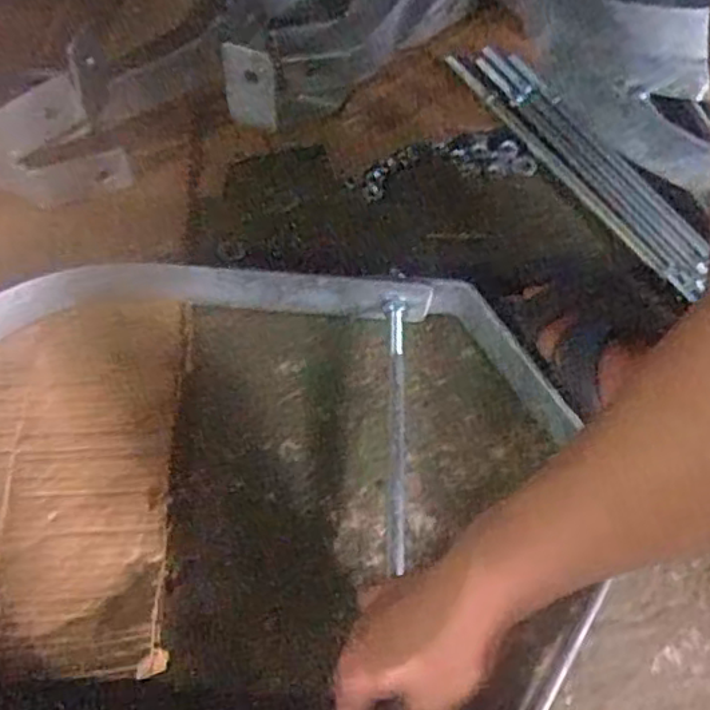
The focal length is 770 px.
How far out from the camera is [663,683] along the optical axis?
0.514m

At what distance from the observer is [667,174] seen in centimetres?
70.0

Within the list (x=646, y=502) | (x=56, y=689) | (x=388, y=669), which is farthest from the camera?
(x=56, y=689)

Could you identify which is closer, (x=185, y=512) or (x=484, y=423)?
(x=185, y=512)

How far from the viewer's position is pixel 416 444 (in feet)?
1.966

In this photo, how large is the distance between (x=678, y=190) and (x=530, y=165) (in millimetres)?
144

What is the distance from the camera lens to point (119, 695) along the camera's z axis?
0.469 metres

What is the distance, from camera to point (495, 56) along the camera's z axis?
827mm

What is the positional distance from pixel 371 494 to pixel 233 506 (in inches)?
4.10

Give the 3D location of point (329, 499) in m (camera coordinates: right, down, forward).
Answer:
(-0.020, 0.109, 0.575)

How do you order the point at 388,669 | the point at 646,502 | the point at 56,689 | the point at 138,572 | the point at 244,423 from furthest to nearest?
1. the point at 244,423
2. the point at 138,572
3. the point at 56,689
4. the point at 388,669
5. the point at 646,502

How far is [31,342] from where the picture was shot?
62.6cm

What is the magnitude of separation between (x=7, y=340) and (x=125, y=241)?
15.8cm

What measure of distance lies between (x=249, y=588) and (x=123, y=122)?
46.2cm

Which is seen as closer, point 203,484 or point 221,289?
point 203,484

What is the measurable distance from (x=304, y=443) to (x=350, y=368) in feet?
0.264

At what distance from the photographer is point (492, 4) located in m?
0.848

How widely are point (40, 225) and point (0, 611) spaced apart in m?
0.374

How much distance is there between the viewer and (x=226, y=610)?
1.698 feet

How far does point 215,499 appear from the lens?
566 mm

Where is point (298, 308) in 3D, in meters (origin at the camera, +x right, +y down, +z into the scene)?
(-0.049, -0.039, 0.655)

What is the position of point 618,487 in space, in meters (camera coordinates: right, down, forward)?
(0.113, 0.058, 0.336)

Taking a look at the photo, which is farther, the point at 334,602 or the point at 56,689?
the point at 334,602
